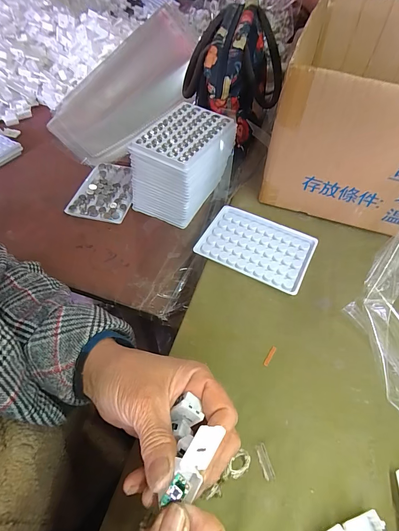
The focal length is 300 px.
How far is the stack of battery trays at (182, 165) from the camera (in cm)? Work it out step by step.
Edge pixels: (195, 105), (152, 217)
True size ≈ 17.6 cm
Size in pixels = √((195 − 152)² + (217 − 105)²) = 120 px
Depth = focal length × true size / size in pixels = 300 × 17.6 / 120 = 44.0 cm
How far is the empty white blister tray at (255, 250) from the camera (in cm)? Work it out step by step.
Edge pixels: (206, 228), (307, 269)
True size ≈ 13.4 cm
Size in pixels = √((307 − 206)² + (269 − 228)²) = 109 px
Depth = focal length × true size / size in pixels = 300 × 13.4 / 109 = 36.9 cm
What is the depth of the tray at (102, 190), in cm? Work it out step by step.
Edge pixels: (66, 205), (131, 205)
True size ≈ 10.6 cm
Size in pixels = 131 − 66 = 65 px
Depth = focal length × true size / size in pixels = 300 × 10.6 / 65 = 48.9 cm
